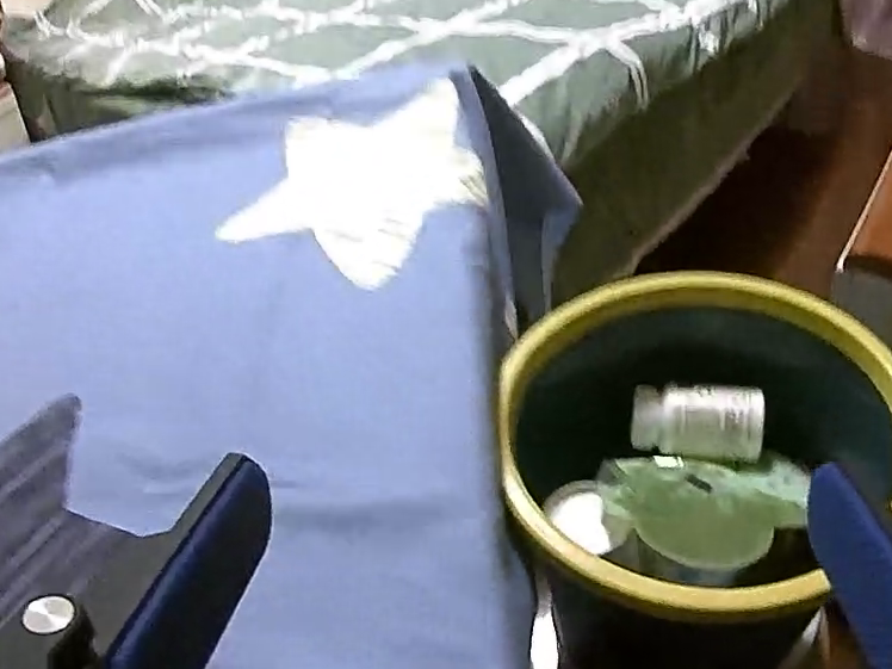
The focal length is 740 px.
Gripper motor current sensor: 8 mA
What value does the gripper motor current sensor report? The gripper motor current sensor reports 8 mA.
Please report the distance between the lens and the white bottle near column 700, row 416. In centimeters, please. 43.3 centimeters
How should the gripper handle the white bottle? Grasp it gently around its body.
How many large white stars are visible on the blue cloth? One star.
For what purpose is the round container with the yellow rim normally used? It is normally used to collect rubbish for disposal.
